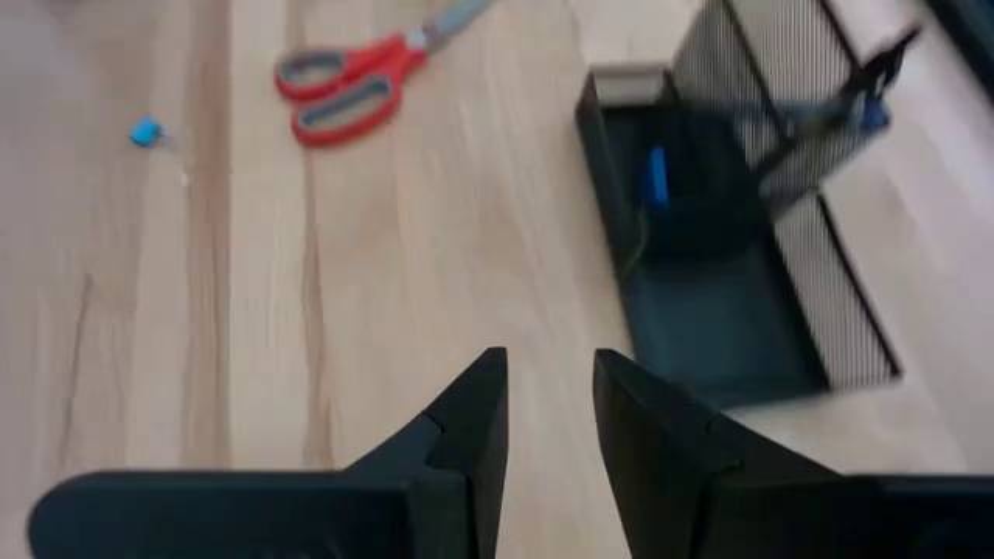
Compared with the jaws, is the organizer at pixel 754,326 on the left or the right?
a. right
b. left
a

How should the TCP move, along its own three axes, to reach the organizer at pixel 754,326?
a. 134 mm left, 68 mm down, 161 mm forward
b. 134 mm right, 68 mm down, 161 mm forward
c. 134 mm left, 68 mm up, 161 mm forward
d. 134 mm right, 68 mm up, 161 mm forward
b

